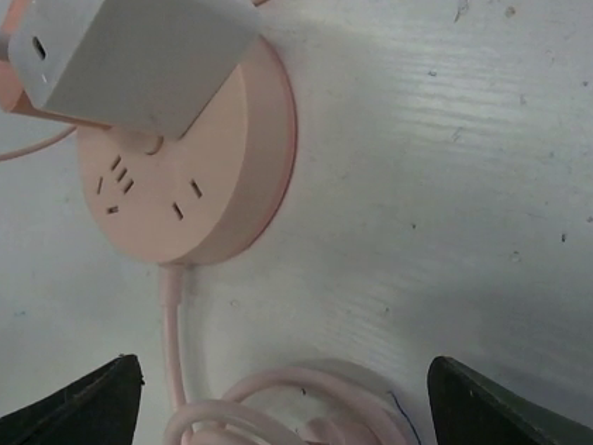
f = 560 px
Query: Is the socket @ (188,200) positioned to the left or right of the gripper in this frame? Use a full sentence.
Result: From the hand's current position, the socket @ (188,200) is to the left.
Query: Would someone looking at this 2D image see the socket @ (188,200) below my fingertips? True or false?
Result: False.
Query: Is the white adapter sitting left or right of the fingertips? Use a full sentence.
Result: Aligning the TCP with the white adapter requires a shift to the left.
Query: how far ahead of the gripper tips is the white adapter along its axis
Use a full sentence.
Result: The fingertips would come level with the white adapter after a forward move of 7.2 cm.
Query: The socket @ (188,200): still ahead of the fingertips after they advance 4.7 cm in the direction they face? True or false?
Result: True.
